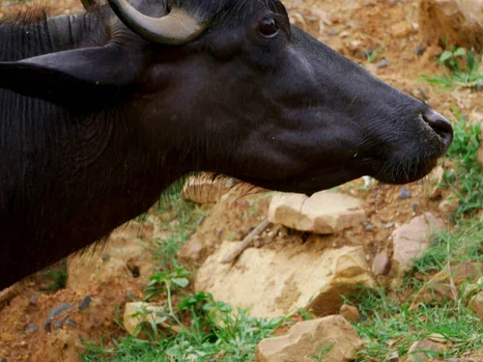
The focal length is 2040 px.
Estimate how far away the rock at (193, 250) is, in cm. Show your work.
Edges: (200, 237), (181, 260)
True size ~ 22.5 cm
Size in pixels = sqrt((200 - 181)**2 + (260 - 237)**2) = 30 px
Distance = focal length * true size / size in pixels = 2040 * 22.5 / 30 = 1530.0 cm
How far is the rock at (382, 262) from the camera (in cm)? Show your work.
Edges: (381, 250), (381, 275)
True size ~ 17.1 cm
Size in pixels = 275 - 250 = 25 px
Distance = focal length * true size / size in pixels = 2040 * 17.1 / 25 = 1395.4 cm
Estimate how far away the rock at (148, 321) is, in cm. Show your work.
Edges: (122, 319), (168, 319)
True size ~ 31.1 cm
Size in pixels = 168 - 122 = 46 px
Distance = focal length * true size / size in pixels = 2040 * 31.1 / 46 = 1379.2 cm
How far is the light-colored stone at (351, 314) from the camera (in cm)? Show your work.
Edges: (340, 307), (359, 318)
True size ~ 14.5 cm
Size in pixels = sqrt((359 - 340)**2 + (318 - 307)**2) = 22 px
Distance = focal length * true size / size in pixels = 2040 * 14.5 / 22 = 1344.5 cm
